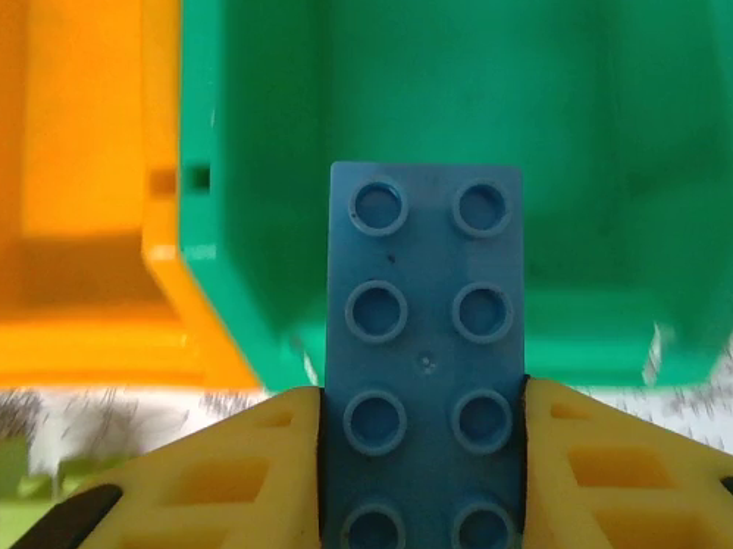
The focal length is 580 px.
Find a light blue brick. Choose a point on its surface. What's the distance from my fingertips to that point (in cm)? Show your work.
Where the fingertips would meet: pixel (418, 416), depth ≈ 9.3 cm
Light blue brick: pixel (422, 448), depth ≈ 7.9 cm
Forward = object depth − fingertip depth = 7.9 − 9.3 = -1.4 cm
Right of the fingertips ≈ 0.0 cm
Down from the fingertips ≈ -0.1 cm
Distance = √(forward² + right² + down²) = √((-1.4)² + 0.0² + (-0.1)²) = 1.4 cm
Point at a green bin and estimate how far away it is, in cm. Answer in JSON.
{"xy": [539, 8], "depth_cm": 19.2}
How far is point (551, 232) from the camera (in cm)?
18.5
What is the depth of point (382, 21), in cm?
20.0
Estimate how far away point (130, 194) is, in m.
0.209
